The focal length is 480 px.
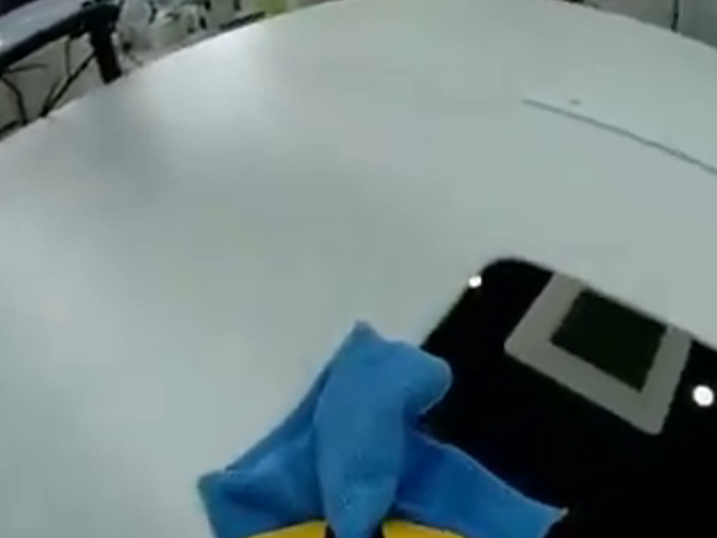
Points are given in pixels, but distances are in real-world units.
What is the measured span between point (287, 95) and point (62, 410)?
1.017 ft

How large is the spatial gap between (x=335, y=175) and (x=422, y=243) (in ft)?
0.26

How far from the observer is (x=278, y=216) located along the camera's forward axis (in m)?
0.25

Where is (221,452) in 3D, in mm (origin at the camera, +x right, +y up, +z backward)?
(-46, -61, -149)

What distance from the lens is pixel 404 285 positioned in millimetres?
205

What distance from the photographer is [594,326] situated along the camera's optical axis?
0.572ft

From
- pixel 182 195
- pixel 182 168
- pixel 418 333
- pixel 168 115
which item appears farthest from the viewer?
pixel 168 115

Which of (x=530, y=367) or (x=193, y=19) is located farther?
(x=193, y=19)

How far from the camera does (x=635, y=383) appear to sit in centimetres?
15.3

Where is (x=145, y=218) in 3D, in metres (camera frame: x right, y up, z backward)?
(-0.123, 0.031, -0.260)

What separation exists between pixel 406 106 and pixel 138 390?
278 mm

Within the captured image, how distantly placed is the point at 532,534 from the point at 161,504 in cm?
11.4

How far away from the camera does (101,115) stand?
41.6 centimetres

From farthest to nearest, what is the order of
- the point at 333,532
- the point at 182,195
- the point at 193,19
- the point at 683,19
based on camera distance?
the point at 193,19 → the point at 683,19 → the point at 182,195 → the point at 333,532

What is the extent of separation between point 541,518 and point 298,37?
57.8cm

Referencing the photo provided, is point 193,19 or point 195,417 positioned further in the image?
point 193,19

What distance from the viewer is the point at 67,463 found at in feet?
0.47

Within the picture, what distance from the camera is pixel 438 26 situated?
1.856ft

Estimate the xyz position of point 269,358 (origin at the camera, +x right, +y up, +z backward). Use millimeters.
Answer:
(-34, -34, -179)

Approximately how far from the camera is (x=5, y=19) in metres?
0.56

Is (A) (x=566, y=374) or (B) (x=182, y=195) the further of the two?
(B) (x=182, y=195)

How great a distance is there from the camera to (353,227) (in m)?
0.24

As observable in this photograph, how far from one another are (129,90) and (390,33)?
0.31 metres
